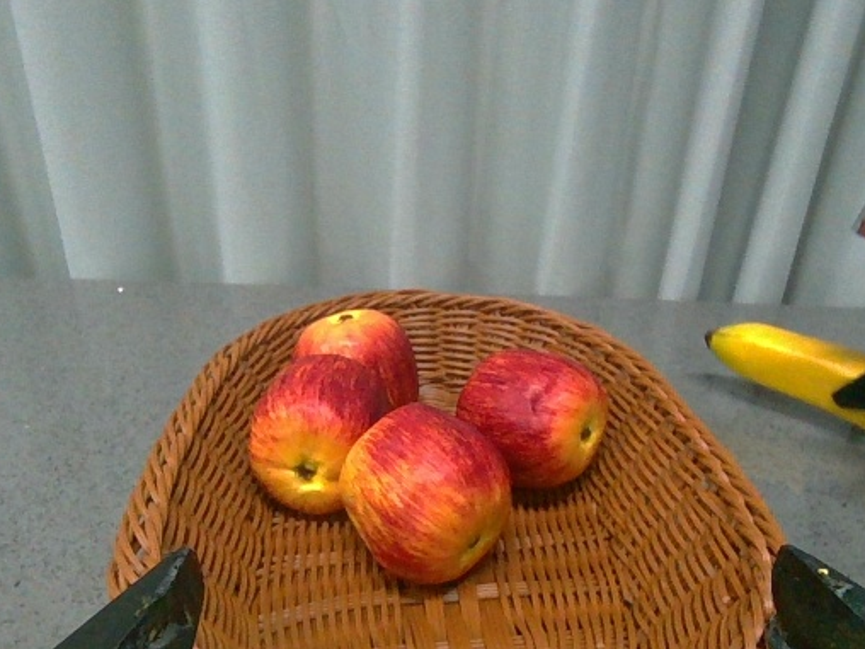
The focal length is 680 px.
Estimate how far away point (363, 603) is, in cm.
28.1
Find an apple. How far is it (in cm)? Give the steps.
Pixel: (424, 482)
Opposite edges: (365, 433), (484, 552)
Span in pixels = sqrt((484 - 365)**2 + (552 - 433)**2) = 168 px
True span ~ 6.8 cm
Distance from the camera = focal length * true span / span in pixels = 680 * 6.8 / 168 = 27.5 cm
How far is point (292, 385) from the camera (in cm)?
30.4
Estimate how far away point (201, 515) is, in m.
0.281
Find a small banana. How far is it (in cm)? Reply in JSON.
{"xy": [802, 367], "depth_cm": 41.2}
